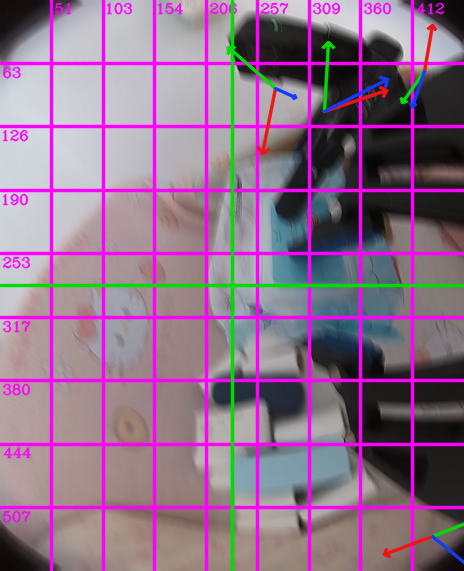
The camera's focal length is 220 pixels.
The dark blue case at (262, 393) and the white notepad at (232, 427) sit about 0.072 m from each other.
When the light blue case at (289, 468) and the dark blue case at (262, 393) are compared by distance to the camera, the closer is the light blue case.
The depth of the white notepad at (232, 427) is 0.289 m.
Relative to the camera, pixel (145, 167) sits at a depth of 0.629 m.
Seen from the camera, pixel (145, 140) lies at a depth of 0.560 m.
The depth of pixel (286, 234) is 0.135 m.
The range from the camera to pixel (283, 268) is 0.123 m.
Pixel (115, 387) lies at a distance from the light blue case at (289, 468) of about 0.303 m.
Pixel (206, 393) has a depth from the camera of 0.360 m.
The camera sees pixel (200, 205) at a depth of 0.605 m.
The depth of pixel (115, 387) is 0.312 m.
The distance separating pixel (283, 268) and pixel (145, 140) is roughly 0.735 m.
